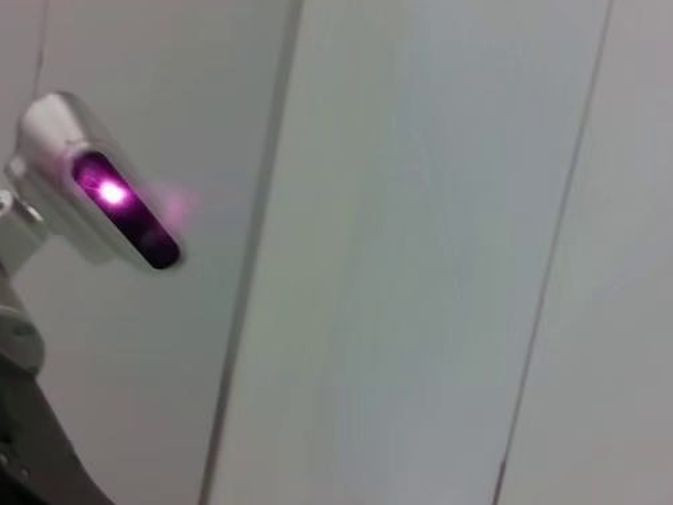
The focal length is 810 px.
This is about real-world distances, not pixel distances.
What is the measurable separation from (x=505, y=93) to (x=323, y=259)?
38.1 centimetres

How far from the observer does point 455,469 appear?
26.08 inches

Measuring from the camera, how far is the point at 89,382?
4.750ft

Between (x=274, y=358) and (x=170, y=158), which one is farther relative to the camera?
(x=170, y=158)

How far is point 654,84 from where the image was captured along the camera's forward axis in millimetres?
519

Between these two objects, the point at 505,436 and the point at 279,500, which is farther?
the point at 279,500

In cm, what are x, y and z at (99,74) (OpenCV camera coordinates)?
(-39.2, -29.3, 137.5)

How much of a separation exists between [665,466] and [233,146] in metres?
1.06

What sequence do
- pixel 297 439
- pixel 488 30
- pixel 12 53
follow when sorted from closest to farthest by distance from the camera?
pixel 488 30 < pixel 297 439 < pixel 12 53

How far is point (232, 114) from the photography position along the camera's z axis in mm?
1412

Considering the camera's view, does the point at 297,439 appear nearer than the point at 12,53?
Yes

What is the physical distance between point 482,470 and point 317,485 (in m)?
0.33

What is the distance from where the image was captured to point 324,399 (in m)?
0.93

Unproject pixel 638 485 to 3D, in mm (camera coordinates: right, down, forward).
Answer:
(181, 140, 488)

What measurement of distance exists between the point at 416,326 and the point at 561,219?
20.9cm

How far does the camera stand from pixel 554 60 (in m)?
0.61

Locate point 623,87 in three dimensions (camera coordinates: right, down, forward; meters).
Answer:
(0.188, -0.108, 0.543)

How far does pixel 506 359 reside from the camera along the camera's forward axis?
24.32 inches

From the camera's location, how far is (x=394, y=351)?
30.77 inches

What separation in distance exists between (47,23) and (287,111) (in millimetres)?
423

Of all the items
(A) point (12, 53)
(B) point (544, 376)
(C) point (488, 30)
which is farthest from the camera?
(A) point (12, 53)

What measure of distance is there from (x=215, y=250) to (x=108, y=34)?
0.40m

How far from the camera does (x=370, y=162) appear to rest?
0.89 meters
